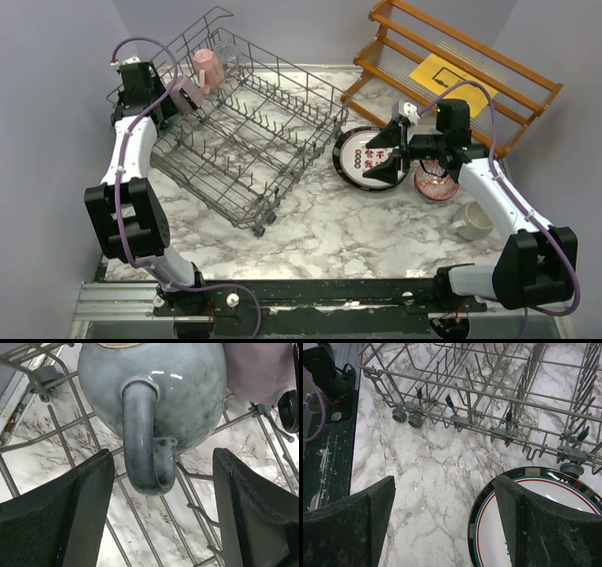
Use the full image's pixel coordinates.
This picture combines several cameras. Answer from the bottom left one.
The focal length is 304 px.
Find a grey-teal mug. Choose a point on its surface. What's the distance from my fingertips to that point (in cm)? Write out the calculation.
Where the fingertips would meet: at (162, 455), depth ≈ 14.9 cm
Grey-teal mug: at (160, 359), depth ≈ 15.9 cm
Forward = object depth − fingertip depth = 15.9 − 14.9 = 1.0 cm
Right of the fingertips ≈ -0.2 cm
Down from the fingertips ≈ -4.9 cm
Total distance = √(forward² + right² + down²) = √(1.0² + (-0.2)² + (-4.9)²) = 5.0 cm
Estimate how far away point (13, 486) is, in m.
0.21
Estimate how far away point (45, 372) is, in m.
0.27
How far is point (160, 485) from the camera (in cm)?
14.8
